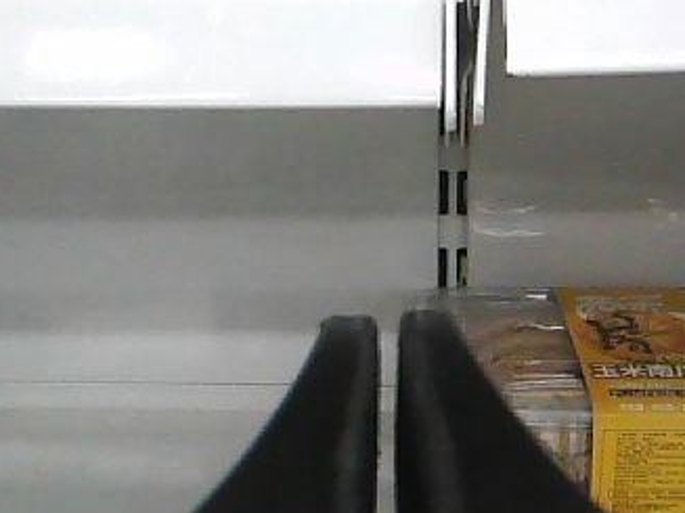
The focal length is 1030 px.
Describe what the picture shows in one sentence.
Two black gripper jaws point at a mostly empty pale shelf unit, with a clear plastic package with a yellow label at the lower right.
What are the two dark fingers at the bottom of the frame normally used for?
They are used to grip and pick up objects.
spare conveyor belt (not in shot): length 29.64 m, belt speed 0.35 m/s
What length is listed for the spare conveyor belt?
29.64 m
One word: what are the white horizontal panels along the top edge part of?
Shelves
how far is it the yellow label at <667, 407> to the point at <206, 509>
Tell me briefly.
Roughly 42.2 centimetres in a straight line.
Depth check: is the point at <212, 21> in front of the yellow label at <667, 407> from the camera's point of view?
yes
